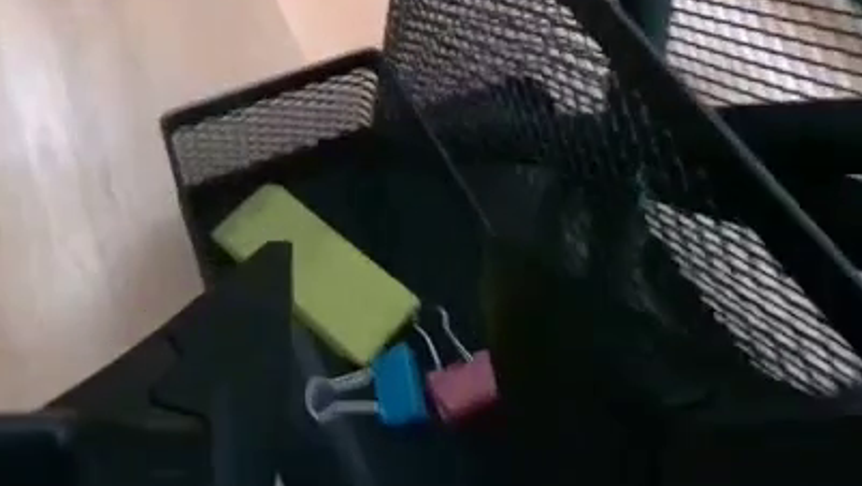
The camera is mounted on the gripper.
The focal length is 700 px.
distance from fingertips to the blue binder clip - 52 millimeters
